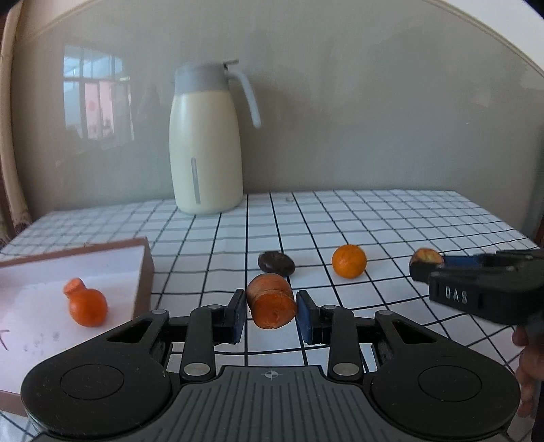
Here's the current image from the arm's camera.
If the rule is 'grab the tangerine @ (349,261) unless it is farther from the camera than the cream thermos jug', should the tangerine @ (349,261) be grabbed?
Yes.
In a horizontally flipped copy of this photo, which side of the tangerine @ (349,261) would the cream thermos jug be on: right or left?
Right.
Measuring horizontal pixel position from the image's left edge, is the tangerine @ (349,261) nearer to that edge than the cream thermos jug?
No.
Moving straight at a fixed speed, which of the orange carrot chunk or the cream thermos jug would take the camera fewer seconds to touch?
The orange carrot chunk.
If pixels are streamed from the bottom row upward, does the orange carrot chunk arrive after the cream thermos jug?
No.
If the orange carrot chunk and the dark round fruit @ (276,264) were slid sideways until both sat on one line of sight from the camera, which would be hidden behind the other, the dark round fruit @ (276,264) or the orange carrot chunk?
The dark round fruit.
